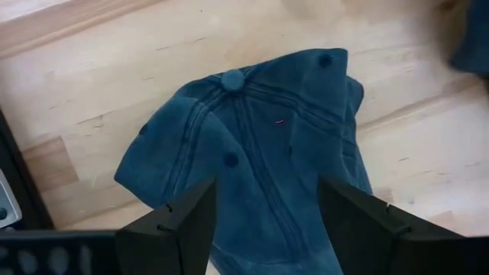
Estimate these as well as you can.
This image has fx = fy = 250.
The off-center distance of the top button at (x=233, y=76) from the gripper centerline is 2 centimetres left.
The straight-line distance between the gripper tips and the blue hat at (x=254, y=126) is 9 centimetres.
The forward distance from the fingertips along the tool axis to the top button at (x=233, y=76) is 10 centimetres.
